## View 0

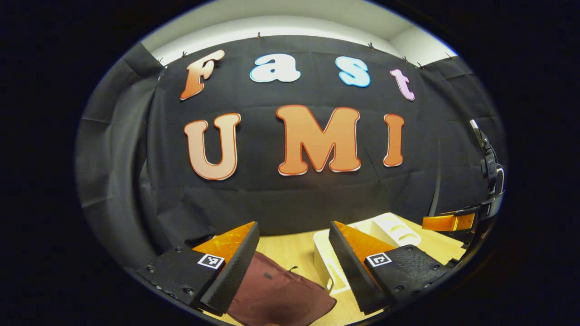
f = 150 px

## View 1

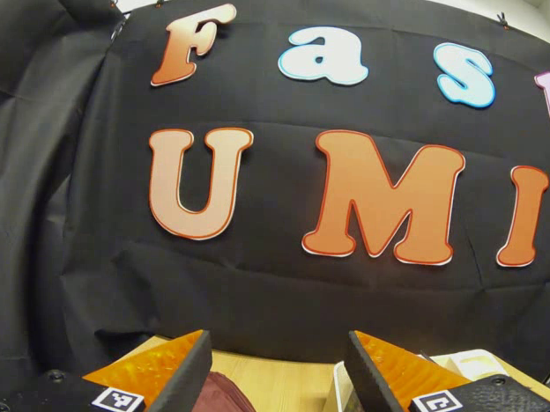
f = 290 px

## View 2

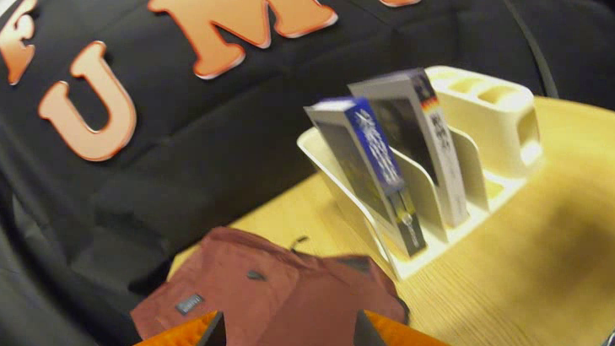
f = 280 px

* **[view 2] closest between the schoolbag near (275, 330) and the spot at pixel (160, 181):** The schoolbag near (275, 330)
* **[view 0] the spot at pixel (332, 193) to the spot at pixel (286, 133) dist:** 13.5in
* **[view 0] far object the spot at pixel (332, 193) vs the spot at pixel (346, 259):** The spot at pixel (332, 193)
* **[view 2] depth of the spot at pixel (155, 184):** 24.8in
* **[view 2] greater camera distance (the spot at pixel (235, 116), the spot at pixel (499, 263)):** The spot at pixel (235, 116)
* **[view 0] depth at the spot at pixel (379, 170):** 22.8in
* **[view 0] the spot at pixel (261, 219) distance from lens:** 24.6in
